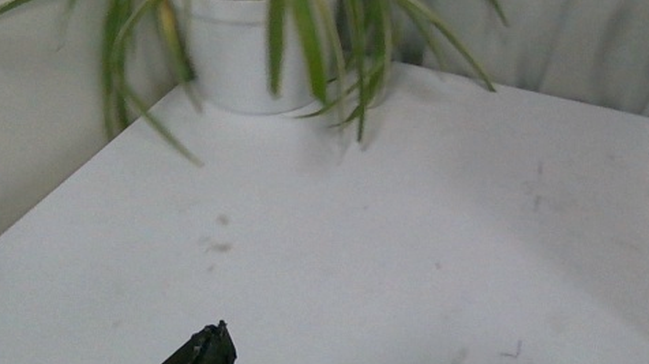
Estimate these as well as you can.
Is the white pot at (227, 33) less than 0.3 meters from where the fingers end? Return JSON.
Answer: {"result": false}
